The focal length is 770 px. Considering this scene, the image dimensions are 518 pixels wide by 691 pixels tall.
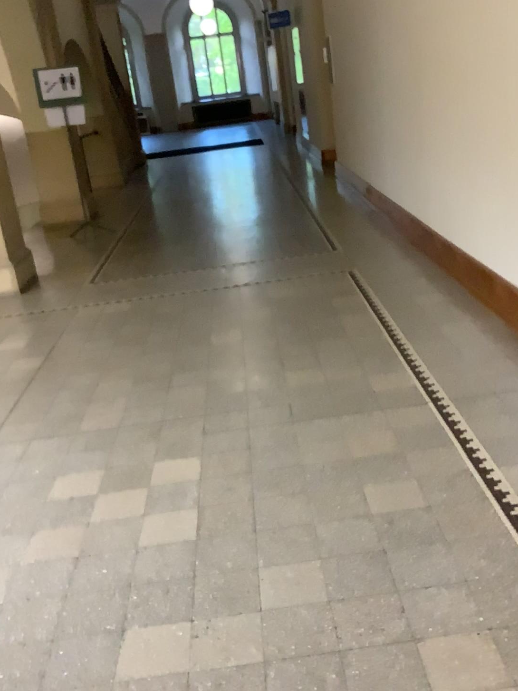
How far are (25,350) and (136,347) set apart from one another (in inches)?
29.9

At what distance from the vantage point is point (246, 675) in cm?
201

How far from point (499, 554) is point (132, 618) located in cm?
111

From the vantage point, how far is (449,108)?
470 centimetres

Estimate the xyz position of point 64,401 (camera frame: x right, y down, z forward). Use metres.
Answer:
(-0.99, 0.28, 3.93)

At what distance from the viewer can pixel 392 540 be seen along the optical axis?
247 centimetres

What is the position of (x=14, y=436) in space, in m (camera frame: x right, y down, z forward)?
(-1.13, 0.42, 3.60)

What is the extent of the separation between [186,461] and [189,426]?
0.34 m

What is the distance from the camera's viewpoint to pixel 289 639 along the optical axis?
6.93 ft

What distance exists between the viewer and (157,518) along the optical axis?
2772mm

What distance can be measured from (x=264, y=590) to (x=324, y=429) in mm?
1042

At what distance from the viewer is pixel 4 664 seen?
2.17 m

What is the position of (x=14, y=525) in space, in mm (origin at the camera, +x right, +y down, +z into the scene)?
(-890, 656, 2850)

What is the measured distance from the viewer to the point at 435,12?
473 centimetres

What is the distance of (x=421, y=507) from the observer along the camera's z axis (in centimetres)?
262

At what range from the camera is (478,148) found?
427cm

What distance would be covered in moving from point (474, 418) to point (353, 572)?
1.08m

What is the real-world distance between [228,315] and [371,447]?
2033 millimetres
